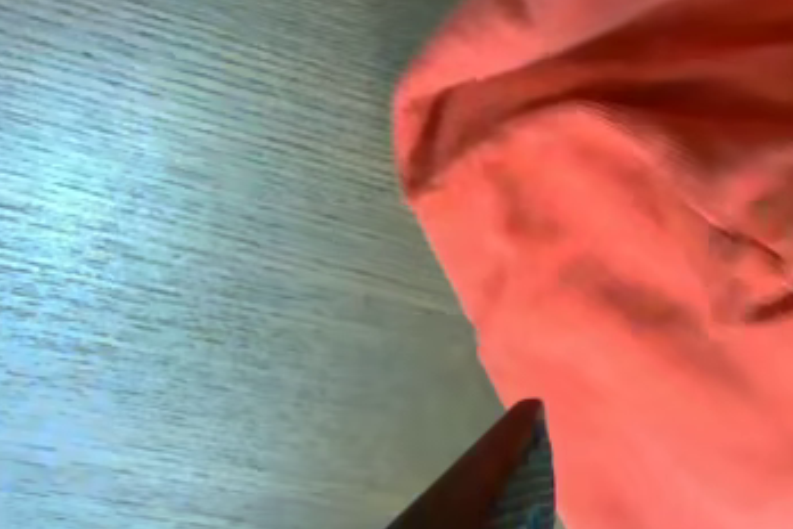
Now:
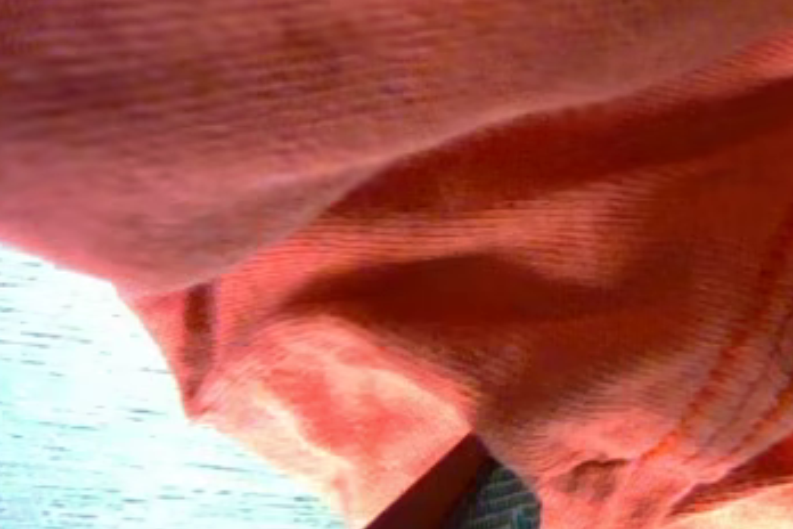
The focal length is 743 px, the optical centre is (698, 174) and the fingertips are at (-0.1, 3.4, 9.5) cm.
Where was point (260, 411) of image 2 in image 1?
[470, 196]
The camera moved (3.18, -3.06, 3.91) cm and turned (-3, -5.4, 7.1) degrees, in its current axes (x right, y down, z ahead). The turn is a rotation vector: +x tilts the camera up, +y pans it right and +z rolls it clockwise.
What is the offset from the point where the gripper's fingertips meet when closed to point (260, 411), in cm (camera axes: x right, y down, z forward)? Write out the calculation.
Same point in image 1: (470, 196)
Lens distortion: small
With the camera's turn undone = (470, 196) rotated by (3, 5.4, -7.1) degrees = (547, 180)
Disparity in x = 547 - 260 = 287 px
Pixels from centre = 547 - 698 = -151 px
Depth = (focal length · move right - pixels from centre · move ahead) / disparity = (743 · 3.18 - (-151) · 3.91) / 287 = (2362.74 - (-590.41)) / 287 = 2953.15 / 287 = 10.3 cm
Right of the camera = (x - centre x) · depth / focal length = (260 - 698) · 10.3 / 743 = -6.1 cm
Down from the camera = (y - centre y) · depth / focal length = (411 - 174) · 10.3 / 743 = 3.3 cm
Offset = (right, down, depth) - fingertips = (-6.1, 3.3, 10.3) - (-0.1, 3.4, 9.5) = (-6.0, -0.1, 0.8) cm
Between the fingers? no
